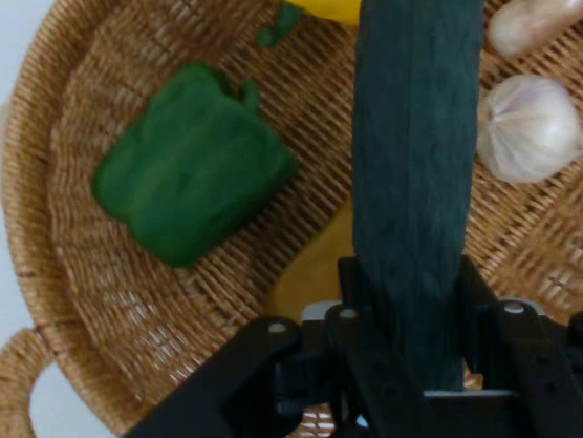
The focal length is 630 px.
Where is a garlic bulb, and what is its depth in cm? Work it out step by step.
Pixel: (532, 136)
Edges: (498, 85), (555, 172)
Size in the image = √((555 − 498)² + (172 − 85)²) = 104 px
Physical size ≈ 4.7 cm
Depth = focal length × physical size ÷ size in the image = 630 × 4.7 ÷ 104 = 28.5 cm
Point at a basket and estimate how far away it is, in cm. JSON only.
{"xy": [127, 325], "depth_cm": 30.3}
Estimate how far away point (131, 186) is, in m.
0.27
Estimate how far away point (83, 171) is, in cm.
30.5
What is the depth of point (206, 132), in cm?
26.7
